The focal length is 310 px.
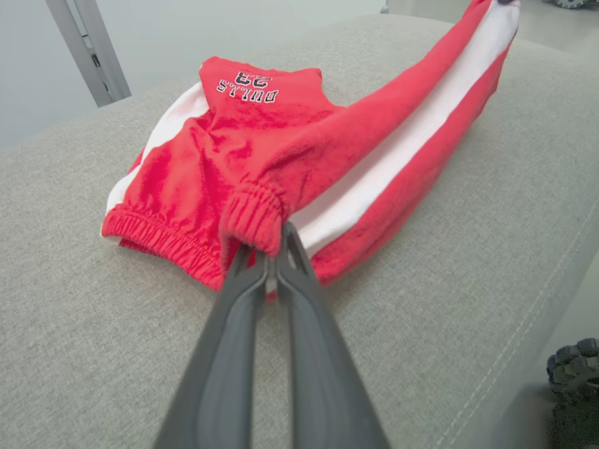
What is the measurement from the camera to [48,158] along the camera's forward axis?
0.908ft

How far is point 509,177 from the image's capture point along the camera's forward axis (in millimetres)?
281

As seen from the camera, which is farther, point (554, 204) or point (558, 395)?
point (558, 395)

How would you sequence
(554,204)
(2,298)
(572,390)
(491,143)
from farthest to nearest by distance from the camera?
1. (572,390)
2. (491,143)
3. (554,204)
4. (2,298)

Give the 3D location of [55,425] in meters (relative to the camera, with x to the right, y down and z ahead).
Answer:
(-0.123, 0.103, 0.139)

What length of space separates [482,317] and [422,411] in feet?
0.24

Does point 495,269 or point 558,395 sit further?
point 558,395

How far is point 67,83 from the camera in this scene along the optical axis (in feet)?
1.80

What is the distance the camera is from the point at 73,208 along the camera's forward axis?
0.746 ft

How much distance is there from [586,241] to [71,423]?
1.222ft

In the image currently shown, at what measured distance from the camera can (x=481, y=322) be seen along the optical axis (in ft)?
0.66

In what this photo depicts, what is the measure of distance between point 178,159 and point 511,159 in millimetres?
295

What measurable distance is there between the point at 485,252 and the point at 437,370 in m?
0.10

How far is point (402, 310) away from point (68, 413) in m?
0.20

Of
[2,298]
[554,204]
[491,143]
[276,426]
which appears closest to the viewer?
[276,426]

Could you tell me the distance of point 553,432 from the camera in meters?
0.44

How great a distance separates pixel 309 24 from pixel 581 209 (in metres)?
0.88

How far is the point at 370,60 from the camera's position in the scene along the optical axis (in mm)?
425

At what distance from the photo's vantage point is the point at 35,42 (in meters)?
0.48

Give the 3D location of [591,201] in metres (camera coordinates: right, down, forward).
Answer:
(0.251, -0.020, 0.284)

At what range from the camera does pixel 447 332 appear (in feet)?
0.64

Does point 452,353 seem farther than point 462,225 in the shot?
No

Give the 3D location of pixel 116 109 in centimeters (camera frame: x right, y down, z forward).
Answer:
(-23.1, -14.7, 35.5)
